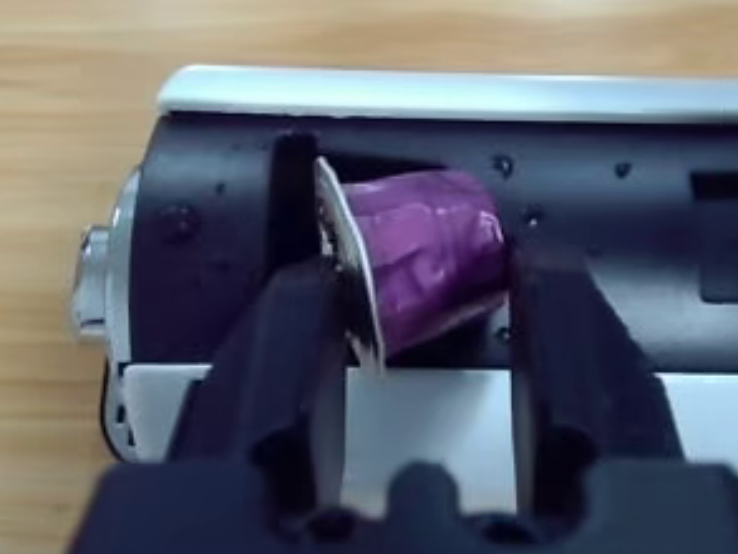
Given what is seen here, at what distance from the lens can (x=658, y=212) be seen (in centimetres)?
13.9

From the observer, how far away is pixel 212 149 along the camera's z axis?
0.145 metres

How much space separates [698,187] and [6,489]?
0.315 m

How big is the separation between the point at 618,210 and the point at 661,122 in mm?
24

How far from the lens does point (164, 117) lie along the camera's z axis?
15.1 centimetres

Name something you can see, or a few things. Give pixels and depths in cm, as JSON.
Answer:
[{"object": "purple capsule", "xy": [439, 248], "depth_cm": 11.5}]

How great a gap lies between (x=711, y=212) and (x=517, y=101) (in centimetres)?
4.4

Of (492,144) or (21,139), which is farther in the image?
(21,139)

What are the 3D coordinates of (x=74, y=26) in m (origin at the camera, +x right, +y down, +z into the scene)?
(-0.151, -0.129, 0.400)

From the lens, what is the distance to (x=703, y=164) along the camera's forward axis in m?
0.142

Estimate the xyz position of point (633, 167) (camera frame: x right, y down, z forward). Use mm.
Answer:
(51, -21, 142)

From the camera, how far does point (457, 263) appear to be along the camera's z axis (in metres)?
0.115

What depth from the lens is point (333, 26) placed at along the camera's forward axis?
15.69 inches

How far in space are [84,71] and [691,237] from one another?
342mm

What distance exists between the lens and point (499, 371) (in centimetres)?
12.4

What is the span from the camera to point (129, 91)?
390 mm

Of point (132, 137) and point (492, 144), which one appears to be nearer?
point (492, 144)
